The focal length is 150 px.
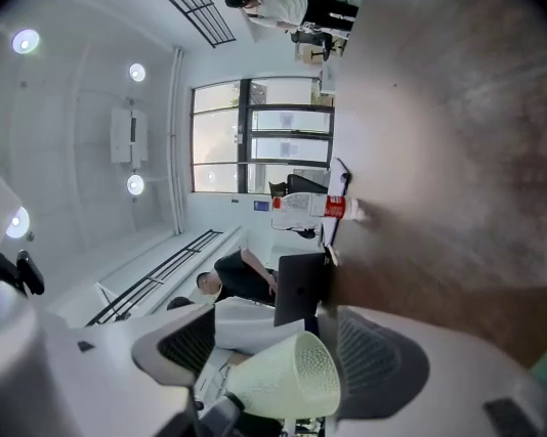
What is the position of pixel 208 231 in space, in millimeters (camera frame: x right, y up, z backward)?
(-1998, -391, -4539)

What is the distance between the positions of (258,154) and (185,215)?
305.0cm

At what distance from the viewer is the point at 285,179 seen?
4.27 m

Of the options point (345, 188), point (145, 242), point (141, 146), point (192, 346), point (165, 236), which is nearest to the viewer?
point (192, 346)

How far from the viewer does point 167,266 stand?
291.6 cm

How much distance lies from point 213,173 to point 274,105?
2.60 meters

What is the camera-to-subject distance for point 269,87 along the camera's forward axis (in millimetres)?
3560

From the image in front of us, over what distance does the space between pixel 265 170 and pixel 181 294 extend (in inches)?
141.53

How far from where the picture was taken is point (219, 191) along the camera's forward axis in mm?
4656

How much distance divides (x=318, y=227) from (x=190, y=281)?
2.96 metres

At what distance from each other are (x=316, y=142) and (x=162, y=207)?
5.04 metres

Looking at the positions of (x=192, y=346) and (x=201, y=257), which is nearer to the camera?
(x=192, y=346)

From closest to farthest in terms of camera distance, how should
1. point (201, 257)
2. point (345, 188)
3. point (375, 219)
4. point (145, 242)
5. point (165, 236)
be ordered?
point (375, 219) → point (345, 188) → point (201, 257) → point (145, 242) → point (165, 236)

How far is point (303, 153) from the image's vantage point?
3992mm

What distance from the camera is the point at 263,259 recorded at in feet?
14.91

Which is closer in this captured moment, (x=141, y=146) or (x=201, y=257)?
(x=201, y=257)

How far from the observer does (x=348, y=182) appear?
1.545 feet

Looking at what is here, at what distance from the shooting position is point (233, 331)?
677 mm

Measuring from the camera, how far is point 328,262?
619 millimetres

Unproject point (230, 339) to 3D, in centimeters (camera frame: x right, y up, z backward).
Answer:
(-22.1, -61.1, -64.1)

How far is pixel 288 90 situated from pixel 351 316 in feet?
16.08

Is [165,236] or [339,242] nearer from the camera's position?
[339,242]

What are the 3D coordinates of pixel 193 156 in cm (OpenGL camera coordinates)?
(-254.4, 201.5, -448.7)
